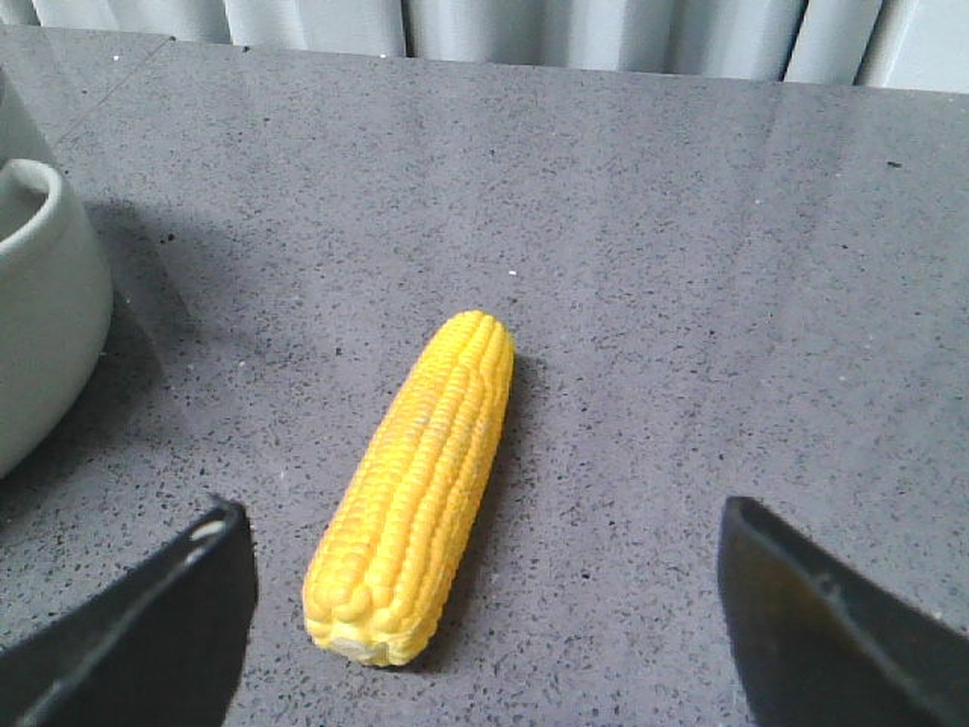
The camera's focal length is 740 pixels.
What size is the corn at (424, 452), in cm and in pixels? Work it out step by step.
Physical size: about 15.2 cm
Opposite edges: (350, 658), (475, 311)
Apparent size = sqrt((475 - 350)^2 + (658 - 311)^2) = 369 px
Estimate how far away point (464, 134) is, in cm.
52.3
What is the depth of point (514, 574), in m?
0.292
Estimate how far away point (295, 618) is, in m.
0.280
